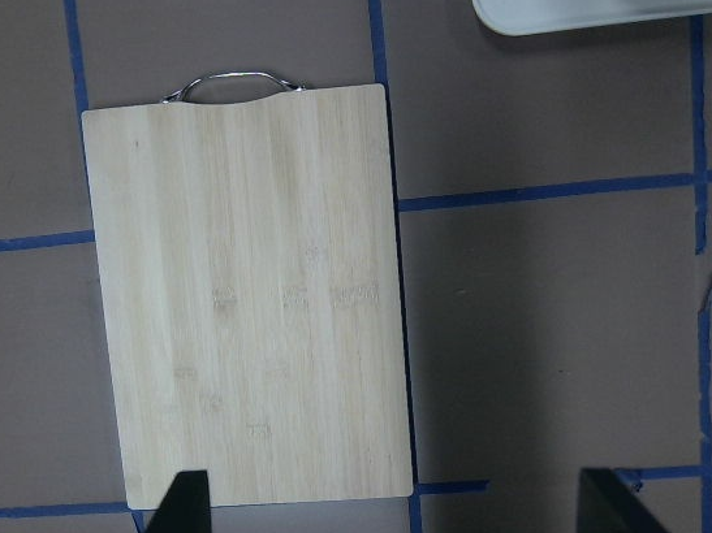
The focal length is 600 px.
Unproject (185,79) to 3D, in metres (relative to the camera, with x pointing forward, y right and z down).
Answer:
(0.475, -0.135, -0.148)

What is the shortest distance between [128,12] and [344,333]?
12.01 inches

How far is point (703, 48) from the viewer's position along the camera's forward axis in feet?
1.503

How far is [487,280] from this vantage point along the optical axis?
0.485 metres

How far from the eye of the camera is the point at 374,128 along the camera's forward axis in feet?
1.516

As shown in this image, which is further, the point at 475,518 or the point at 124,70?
the point at 475,518

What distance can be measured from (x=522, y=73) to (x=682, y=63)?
118 mm

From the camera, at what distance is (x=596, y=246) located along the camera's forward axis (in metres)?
0.477

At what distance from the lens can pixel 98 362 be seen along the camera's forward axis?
50.1 centimetres

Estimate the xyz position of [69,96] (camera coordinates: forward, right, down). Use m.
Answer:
(0.479, -0.229, -0.136)

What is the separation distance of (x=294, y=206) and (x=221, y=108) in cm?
9.3

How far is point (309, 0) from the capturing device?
466 millimetres

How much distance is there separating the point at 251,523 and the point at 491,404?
22.7cm

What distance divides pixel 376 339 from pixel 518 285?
121mm

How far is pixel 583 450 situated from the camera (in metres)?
0.499

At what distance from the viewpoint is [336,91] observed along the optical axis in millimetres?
460

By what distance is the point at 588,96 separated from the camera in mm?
465

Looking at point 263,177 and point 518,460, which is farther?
point 518,460

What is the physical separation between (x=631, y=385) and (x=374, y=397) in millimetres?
208

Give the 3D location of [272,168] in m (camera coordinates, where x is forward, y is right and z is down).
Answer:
(0.466, -0.064, -0.076)
